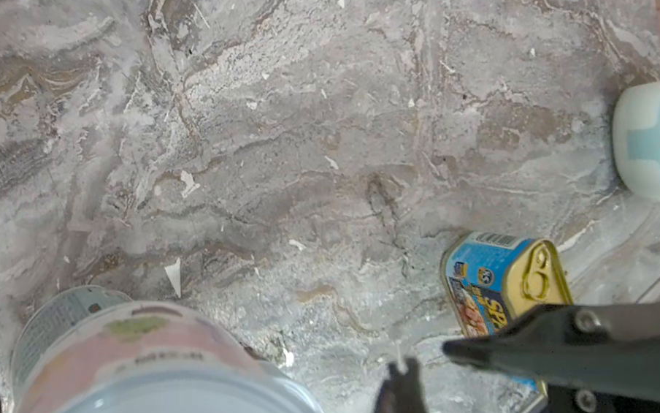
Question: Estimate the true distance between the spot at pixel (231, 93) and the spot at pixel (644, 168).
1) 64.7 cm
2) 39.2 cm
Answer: 2

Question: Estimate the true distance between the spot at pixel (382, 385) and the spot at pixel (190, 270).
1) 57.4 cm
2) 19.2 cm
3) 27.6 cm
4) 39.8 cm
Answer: 2

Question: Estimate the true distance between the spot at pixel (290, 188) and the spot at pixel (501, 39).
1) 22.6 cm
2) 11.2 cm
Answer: 1

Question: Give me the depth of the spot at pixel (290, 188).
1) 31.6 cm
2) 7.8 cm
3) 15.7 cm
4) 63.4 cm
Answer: 1

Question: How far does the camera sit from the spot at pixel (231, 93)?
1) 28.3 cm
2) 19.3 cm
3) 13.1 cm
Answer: 1

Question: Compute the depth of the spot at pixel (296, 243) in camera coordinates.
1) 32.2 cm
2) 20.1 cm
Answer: 1

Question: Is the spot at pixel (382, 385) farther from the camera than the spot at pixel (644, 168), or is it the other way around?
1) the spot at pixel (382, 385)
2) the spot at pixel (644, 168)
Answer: 2

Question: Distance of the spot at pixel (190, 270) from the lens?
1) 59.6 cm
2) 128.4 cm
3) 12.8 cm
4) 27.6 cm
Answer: 4

